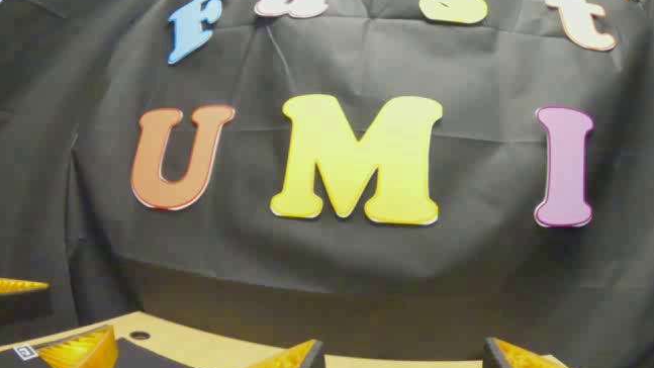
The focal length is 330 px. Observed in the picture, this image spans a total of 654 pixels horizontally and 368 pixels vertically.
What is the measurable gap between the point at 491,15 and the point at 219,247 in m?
0.997

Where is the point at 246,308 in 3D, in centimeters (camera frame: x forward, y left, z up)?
(67.6, 19.9, -31.2)

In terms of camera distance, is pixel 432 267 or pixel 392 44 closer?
pixel 432 267

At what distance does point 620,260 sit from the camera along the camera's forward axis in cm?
52.8

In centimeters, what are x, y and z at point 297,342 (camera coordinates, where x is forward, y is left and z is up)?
(66.4, 8.6, -40.5)

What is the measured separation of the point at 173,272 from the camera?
2.312 ft

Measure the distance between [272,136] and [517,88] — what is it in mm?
599

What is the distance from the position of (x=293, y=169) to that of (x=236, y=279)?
0.300 metres

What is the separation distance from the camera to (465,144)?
2.093 ft

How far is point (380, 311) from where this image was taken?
619 millimetres

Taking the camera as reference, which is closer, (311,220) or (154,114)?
(311,220)

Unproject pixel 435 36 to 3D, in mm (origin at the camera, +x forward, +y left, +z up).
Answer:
(740, -257, 448)

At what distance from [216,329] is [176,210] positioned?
337mm

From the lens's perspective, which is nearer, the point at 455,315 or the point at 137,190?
the point at 455,315

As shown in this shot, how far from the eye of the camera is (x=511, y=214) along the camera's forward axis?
1.910ft

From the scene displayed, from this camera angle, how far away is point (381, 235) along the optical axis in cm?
62.6

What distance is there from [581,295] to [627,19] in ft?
3.340

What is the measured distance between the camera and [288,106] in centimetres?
73.3

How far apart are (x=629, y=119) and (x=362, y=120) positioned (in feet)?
2.327

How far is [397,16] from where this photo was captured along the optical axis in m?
0.775

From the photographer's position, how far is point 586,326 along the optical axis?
523mm
